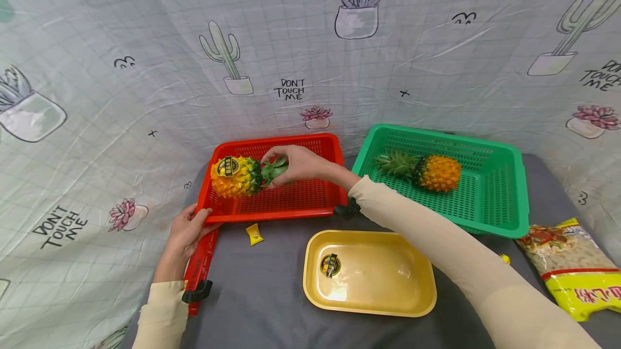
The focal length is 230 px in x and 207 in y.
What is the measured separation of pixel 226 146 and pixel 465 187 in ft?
2.169

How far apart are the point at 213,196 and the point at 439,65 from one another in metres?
0.615

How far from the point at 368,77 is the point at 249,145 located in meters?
0.374

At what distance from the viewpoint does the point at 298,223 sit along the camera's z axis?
580mm

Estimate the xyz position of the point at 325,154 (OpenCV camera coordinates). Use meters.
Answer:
(0.034, -0.070, 0.649)

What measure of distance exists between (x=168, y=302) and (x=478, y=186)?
73.7cm

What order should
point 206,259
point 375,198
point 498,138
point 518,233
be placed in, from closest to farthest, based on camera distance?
point 375,198, point 518,233, point 206,259, point 498,138

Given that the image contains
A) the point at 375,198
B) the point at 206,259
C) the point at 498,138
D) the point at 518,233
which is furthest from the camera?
the point at 498,138

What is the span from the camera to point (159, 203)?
0.572 meters

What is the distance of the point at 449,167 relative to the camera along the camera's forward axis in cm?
53.3

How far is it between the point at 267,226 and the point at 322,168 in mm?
274

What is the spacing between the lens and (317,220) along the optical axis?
1.895ft

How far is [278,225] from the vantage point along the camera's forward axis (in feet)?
1.906

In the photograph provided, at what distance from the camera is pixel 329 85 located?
20.63 inches

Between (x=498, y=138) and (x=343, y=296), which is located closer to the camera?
(x=343, y=296)

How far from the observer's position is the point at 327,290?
0.486 metres

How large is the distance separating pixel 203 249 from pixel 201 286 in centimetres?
10.5

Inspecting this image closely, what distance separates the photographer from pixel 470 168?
63.2cm

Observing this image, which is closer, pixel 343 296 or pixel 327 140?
pixel 343 296

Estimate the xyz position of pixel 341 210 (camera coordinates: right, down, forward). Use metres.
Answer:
(0.052, 0.068, 0.413)

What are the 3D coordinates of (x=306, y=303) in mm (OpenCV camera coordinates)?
(-14, 292, 472)

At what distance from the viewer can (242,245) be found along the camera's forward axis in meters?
0.567
